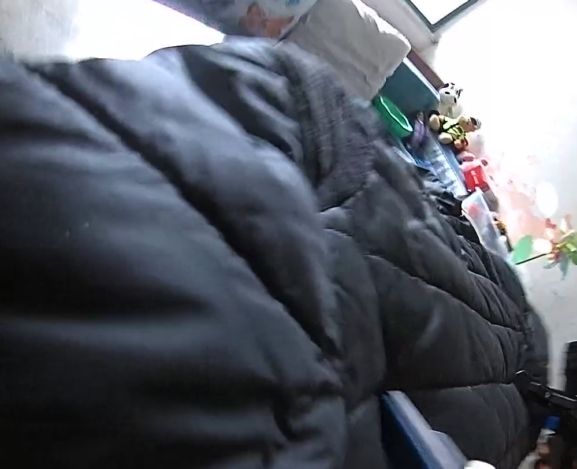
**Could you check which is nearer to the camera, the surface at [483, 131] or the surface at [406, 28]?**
surface at [483, 131]

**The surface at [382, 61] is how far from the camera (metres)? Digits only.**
1.93

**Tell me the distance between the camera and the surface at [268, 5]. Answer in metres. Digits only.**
1.51

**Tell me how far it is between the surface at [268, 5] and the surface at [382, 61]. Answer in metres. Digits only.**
0.78

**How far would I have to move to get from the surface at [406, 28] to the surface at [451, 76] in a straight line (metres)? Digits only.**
0.63

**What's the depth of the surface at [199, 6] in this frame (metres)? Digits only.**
1.43

